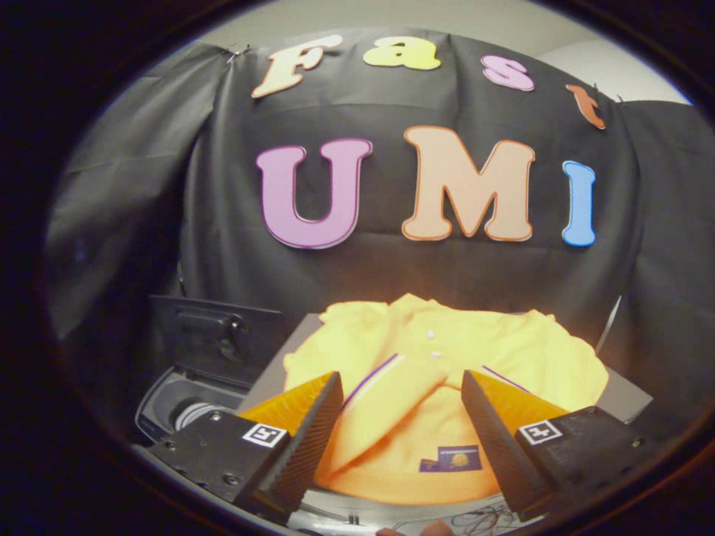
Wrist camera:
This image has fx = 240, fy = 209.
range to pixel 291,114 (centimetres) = 49.7
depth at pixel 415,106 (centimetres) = 43.9
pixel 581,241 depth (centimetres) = 45.4
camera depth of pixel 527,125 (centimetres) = 40.0
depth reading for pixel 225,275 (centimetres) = 63.0
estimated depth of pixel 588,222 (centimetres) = 43.6
